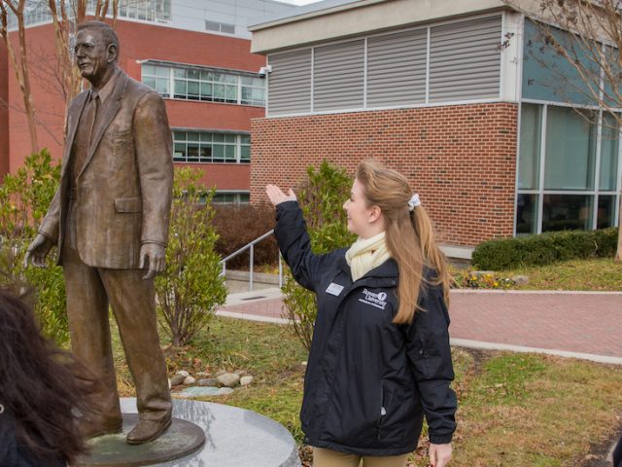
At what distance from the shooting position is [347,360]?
3.14 metres

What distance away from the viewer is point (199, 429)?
4.52 m

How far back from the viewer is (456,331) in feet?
32.4

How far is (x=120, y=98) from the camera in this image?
13.5 ft

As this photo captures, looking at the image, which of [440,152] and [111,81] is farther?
[440,152]

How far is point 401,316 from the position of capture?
308cm

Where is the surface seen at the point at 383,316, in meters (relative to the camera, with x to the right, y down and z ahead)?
(0.30, 0.34, 3.12)

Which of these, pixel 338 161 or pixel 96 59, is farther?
pixel 338 161

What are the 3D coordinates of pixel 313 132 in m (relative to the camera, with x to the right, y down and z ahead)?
(0.06, -2.51, 19.06)

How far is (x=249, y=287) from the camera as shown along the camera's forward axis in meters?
15.0

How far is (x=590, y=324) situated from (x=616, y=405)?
387cm

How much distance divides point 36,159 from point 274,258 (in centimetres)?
1003

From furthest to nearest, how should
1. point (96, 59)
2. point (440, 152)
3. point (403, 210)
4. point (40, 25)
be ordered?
point (40, 25) > point (440, 152) > point (96, 59) > point (403, 210)

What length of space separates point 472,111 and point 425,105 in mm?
1296

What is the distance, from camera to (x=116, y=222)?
4.07 metres

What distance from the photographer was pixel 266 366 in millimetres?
7938

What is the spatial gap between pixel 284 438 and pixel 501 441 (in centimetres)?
193

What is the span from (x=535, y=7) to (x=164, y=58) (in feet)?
86.4

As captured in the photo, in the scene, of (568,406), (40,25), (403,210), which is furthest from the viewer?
(40,25)

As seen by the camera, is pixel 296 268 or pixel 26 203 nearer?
pixel 296 268

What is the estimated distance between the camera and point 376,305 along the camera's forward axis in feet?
10.3

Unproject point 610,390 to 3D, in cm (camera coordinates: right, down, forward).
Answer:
(273, 143, 696)

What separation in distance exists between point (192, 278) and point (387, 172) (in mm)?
5337
